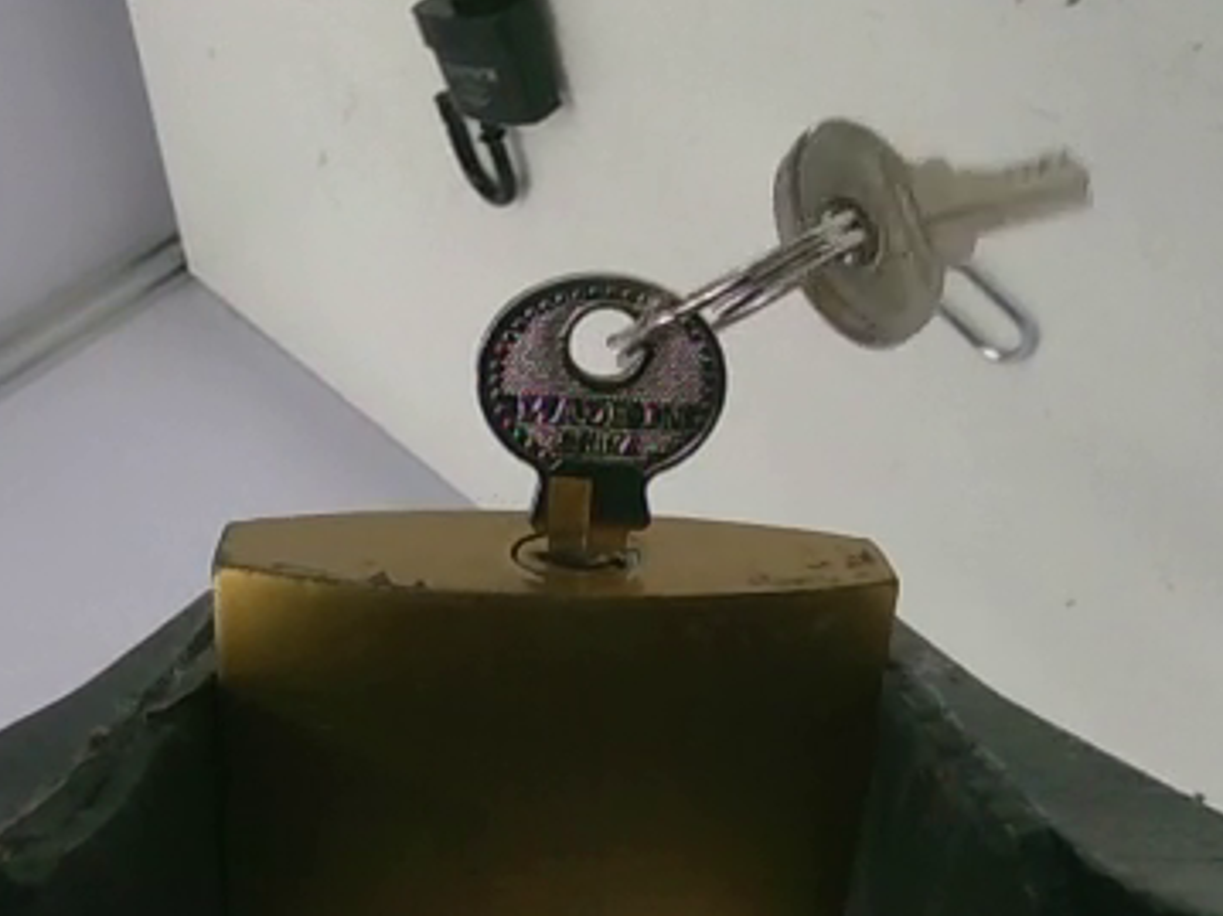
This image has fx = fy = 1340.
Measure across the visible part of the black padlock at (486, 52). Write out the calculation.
Physical size ≈ 4.6 cm
Endpoints: (441, 62), (551, 39)
Apparent size = sqrt((551 - 441)^2 + (62 - 39)^2) = 112 px
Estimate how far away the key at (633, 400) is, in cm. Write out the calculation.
Physical size ≈ 2.0 cm
Endpoints: (510, 452), (724, 363)
Apparent size = sqrt((724 - 510)^2 + (452 - 363)^2) = 232 px
Distance = focal length * physical size / apparent size = 1340 * 2.0 / 232 = 11.6 cm
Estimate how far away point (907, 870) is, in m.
0.102
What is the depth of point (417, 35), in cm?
57.9
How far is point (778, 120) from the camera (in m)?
0.462
